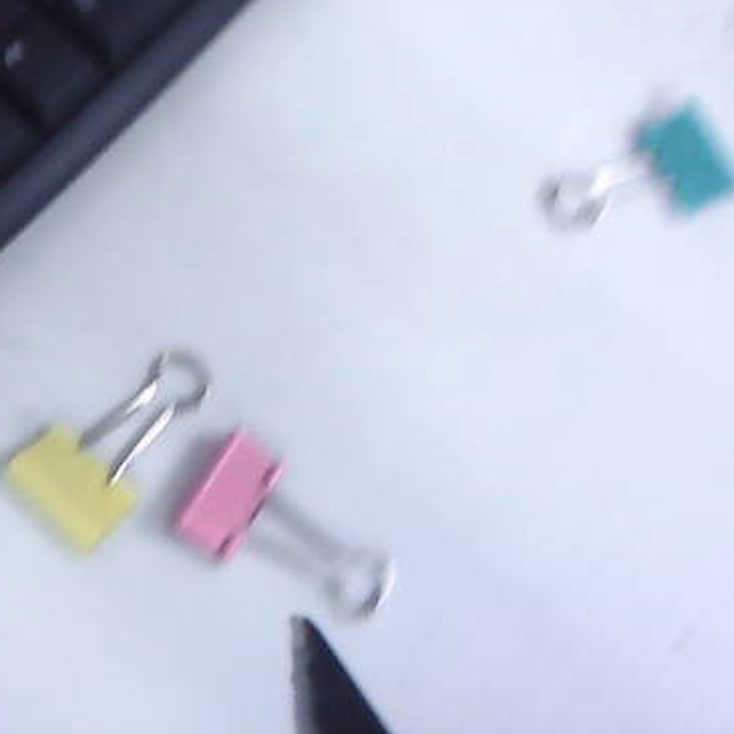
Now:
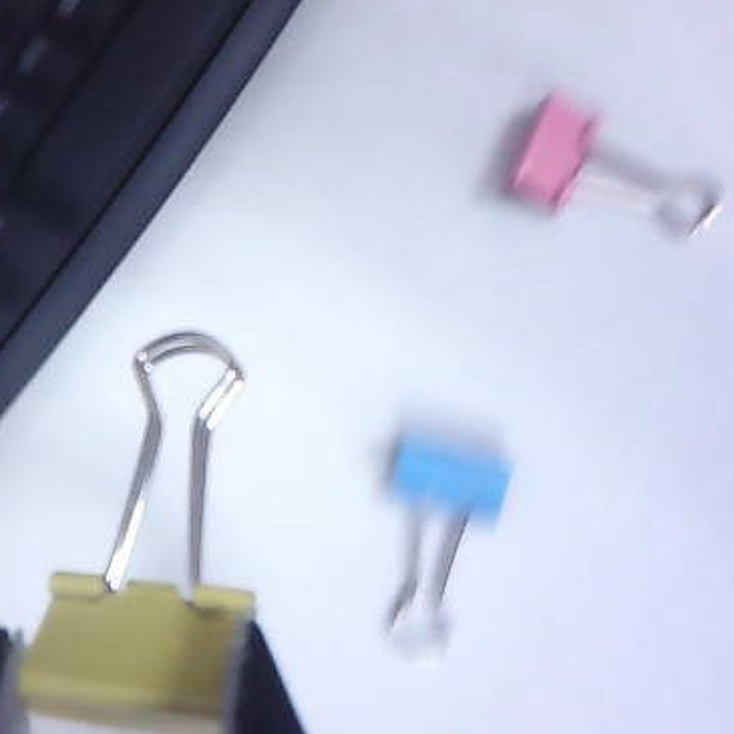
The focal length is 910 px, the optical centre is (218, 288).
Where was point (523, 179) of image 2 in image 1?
[190, 523]
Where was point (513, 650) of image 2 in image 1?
out of view
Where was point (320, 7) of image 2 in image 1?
[19, 267]
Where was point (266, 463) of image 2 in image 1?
out of view
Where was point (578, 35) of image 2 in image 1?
[281, 364]
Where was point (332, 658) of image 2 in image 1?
out of view
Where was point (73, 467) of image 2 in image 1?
out of view
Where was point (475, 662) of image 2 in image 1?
out of view
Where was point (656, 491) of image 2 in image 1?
out of view
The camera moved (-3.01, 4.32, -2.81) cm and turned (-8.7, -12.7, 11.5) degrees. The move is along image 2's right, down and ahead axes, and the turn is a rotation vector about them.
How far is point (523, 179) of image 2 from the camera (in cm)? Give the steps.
Match in image 1: (190, 523)
Lens distortion: small
Without the rotation = (190, 523) rotated by (8.7, 12.7, -11.5) degrees = (425, 365)
Disparity in y = 365 - 179 = 186 px
Pixels from centre = 365 - 288 = 77 px
Depth = (focal length * move down - pixels from centre * move ahead) / disparity = (910 * 4.32 - 77 * (-2.81)) / 186 = (3931.2 - (-216.37)) / 186 = 4147.57 / 186 = 22.3 cm
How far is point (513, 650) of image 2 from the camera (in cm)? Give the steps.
Match in image 1: out of view, so can't triangulate
Depth by eye ≈ 21.0 cm
